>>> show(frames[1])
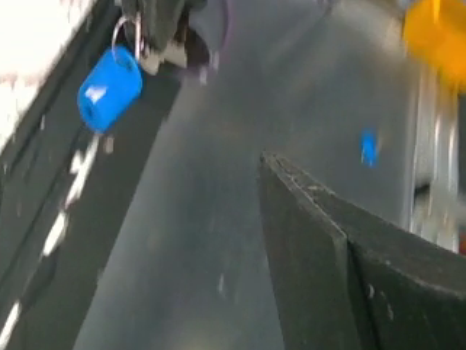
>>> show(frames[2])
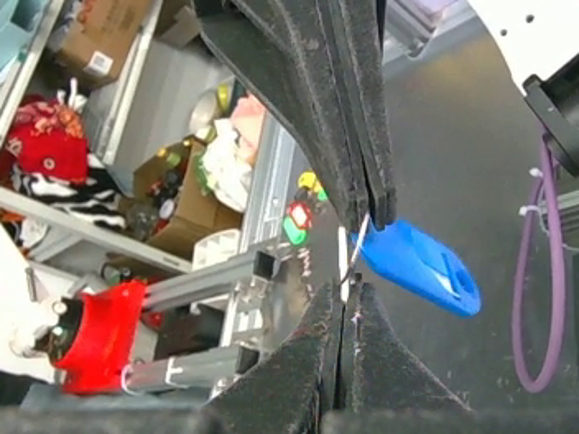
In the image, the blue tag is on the right.
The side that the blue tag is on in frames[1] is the left.
